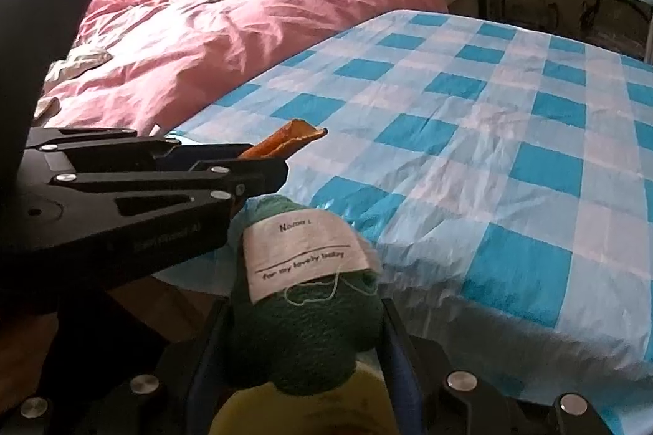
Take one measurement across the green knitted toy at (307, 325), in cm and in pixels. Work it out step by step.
Actual size ≈ 4.0 cm
Opposite edges: (233, 313), (378, 337)
Apparent size = sqrt((378 - 233)^2 + (337 - 313)^2) = 147 px
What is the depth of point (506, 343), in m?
0.178
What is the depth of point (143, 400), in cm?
6.8
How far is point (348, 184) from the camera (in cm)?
25.8
